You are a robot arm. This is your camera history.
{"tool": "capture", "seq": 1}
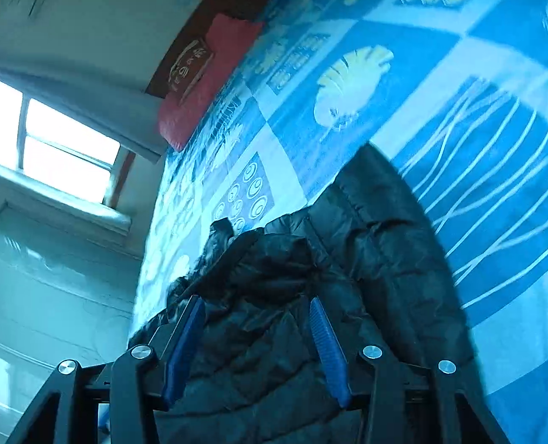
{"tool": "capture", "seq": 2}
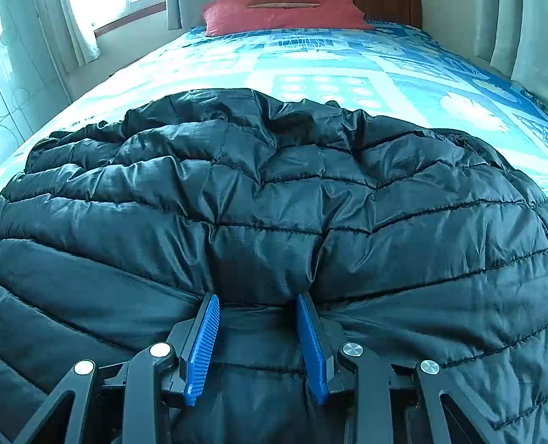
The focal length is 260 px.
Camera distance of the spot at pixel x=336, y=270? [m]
0.112 meters
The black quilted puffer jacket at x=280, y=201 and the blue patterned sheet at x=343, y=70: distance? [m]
0.397 meters
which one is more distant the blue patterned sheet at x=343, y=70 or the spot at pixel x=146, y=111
the blue patterned sheet at x=343, y=70
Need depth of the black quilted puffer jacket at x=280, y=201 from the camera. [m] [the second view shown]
0.128 meters
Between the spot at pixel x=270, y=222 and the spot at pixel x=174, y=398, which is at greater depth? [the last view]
the spot at pixel x=270, y=222
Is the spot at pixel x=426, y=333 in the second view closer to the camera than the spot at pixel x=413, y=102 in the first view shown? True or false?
true
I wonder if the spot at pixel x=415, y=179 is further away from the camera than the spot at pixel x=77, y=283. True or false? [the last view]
true
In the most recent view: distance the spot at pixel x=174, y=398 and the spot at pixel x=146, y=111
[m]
0.178 meters
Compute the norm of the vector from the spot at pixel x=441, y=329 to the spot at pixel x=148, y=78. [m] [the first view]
1.856 meters
